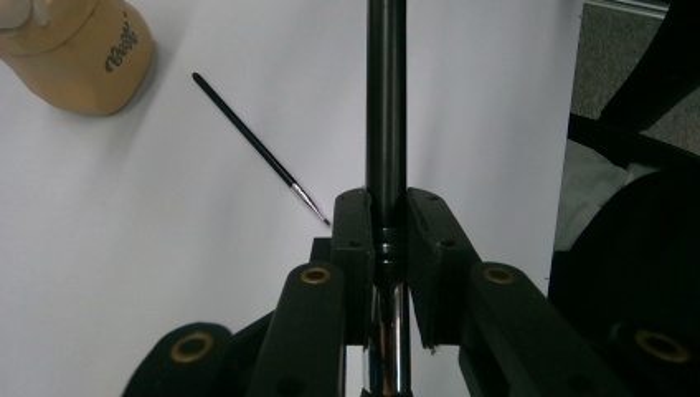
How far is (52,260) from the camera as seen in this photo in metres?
0.22

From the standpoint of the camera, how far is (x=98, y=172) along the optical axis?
23.7 cm

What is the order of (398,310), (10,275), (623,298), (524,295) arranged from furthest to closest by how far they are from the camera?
(623,298)
(10,275)
(398,310)
(524,295)

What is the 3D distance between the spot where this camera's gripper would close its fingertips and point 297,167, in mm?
133

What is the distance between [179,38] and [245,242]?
165mm

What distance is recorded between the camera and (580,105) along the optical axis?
1.02 meters

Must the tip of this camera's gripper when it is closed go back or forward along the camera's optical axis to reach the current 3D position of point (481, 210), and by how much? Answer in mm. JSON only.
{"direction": "forward", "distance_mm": 112}

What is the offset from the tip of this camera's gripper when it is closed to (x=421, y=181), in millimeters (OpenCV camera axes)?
(36, -18, 118)

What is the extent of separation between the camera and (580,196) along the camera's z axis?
32.6 cm

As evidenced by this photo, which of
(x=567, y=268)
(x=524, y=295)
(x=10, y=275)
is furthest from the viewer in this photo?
(x=567, y=268)

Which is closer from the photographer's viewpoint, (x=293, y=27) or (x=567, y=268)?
(x=293, y=27)

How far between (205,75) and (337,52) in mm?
97

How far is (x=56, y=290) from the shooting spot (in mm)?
216

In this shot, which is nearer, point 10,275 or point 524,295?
point 524,295

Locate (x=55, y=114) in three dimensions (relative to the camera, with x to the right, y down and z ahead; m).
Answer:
(-0.208, -0.059, 0.250)

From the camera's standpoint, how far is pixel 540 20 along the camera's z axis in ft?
0.87

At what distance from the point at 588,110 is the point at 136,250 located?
1.17 metres

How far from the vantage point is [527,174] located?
0.23 metres

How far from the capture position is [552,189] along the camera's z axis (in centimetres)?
22.9

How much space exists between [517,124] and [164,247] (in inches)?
9.58

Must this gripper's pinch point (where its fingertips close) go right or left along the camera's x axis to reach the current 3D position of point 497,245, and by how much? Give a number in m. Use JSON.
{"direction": "right", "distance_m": 0.081}

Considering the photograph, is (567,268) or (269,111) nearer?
(269,111)

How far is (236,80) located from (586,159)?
32.8 centimetres

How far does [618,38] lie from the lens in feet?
3.56

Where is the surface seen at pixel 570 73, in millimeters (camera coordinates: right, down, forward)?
(155, -88, 251)

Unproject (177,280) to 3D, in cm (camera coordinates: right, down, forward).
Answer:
(-10.5, 5.0, 21.7)
